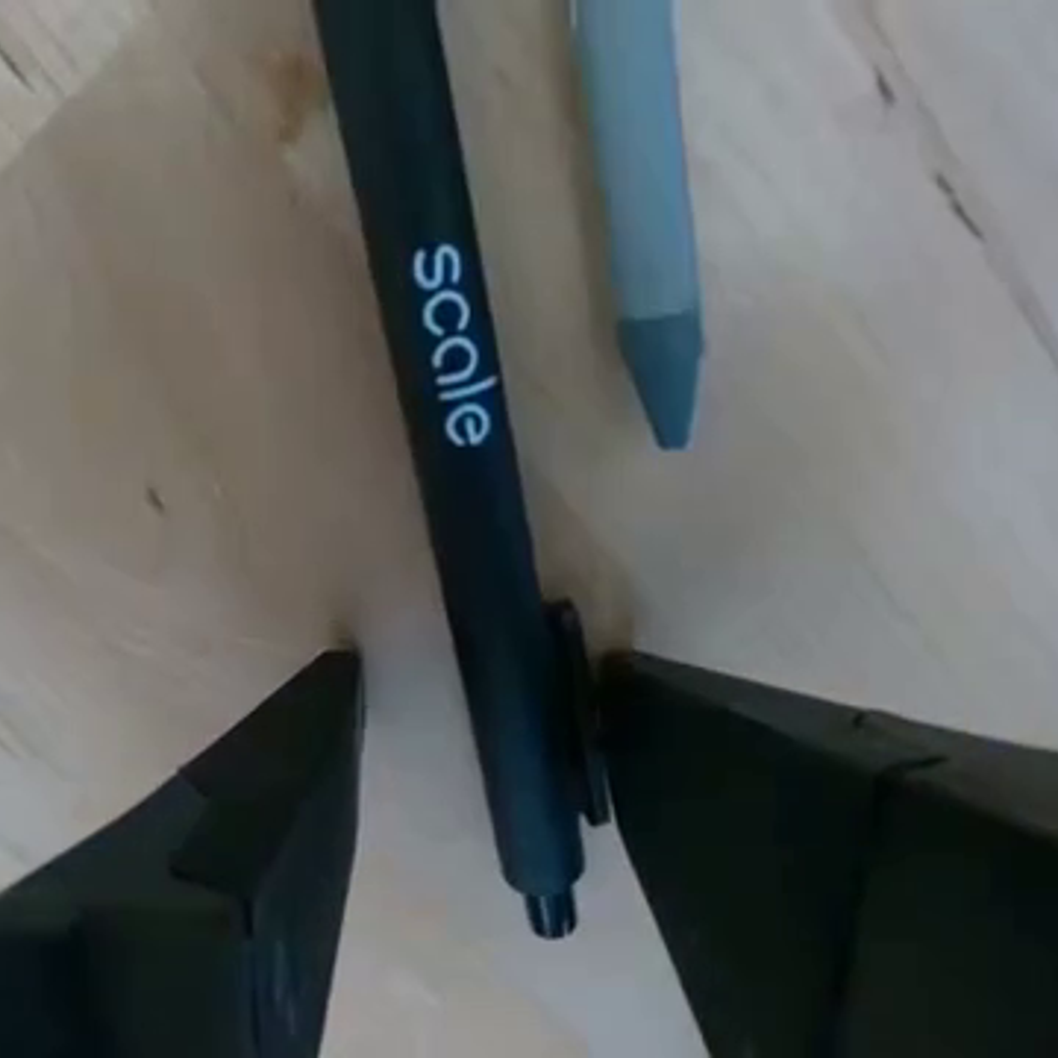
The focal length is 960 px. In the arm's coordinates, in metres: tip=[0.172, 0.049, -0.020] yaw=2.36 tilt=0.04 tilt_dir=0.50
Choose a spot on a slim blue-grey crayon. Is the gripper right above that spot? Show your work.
Slim blue-grey crayon: pixel (650, 101)
Spot straight below the gripper: (489, 684)
Offset right in the image ≈ 0.010 m
Offset up in the image ≈ 0.061 m
Image right, in the arm's axes = (cos(yaw), sin(yaw)) = (cos(2.36), sin(2.36)) = (-0.710, 0.704)
Image up, in the arm's axes = (-sin(yaw), cos(yaw)) = (-0.704, -0.710)
Move = offset right × image right + offset up × image up = 0.010 × (-0.710, 0.704) + 0.061 × (-0.704, -0.710) = (-0.050, -0.036) m
New position = tip + move = (0.172, 0.049) + (-0.050, -0.036) = (0.122, 0.013) m
Distance to move = √((-0.050)² + (-0.036)²) = 0.062 m
Lined up (within 0.02 m)? 0.062 ≥ 0.02, so no
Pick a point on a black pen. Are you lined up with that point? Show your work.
Black pen: pixel (383, 54)
Spot straight below the gripper: (489, 684)
Offset right in the image ≈ -0.012 m
Offset up in the image ≈ 0.064 m
Image right, in the arm's axes = (cos(yaw), sin(yaw)) = (cos(2.36), sin(2.36)) = (-0.710, 0.704)
Image up, in the arm's axes = (-sin(yaw), cos(yaw)) = (-0.704, -0.710)
Move = offset right × image right + offset up × image up = -0.012 × (-0.710, 0.704) + 0.064 × (-0.704, -0.710) = (-0.037, -0.054) m
New position = tip + move = (0.172, 0.049) + (-0.037, -0.054) = (0.135, -0.005) m
Distance to move = √((-0.037)² + (-0.054)²) = 0.065 m
Lined up (within 0.02 m)? 0.065 ≥ 0.02, so no
